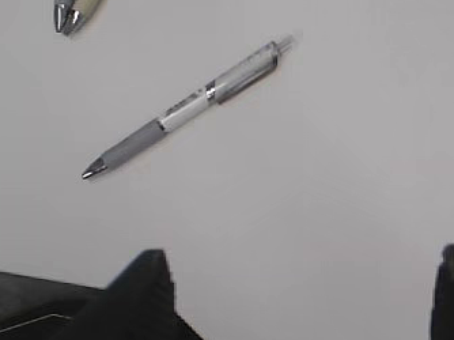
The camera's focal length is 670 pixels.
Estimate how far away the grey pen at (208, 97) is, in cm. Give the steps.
Physical span: about 14.7 cm
Edge pixels: (86, 178), (292, 42)
Span in pixels = sqrt((292 - 86)^2 + (178 - 42)^2) = 247 px
Distance = focal length * physical span / span in pixels = 670 * 14.7 / 247 = 39.9 cm
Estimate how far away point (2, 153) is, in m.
0.407
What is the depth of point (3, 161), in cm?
40.6
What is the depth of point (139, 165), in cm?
40.0
